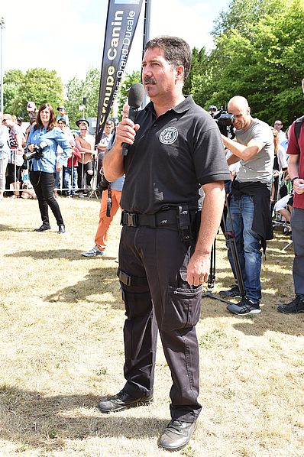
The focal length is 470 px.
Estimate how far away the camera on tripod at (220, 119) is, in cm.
478.9
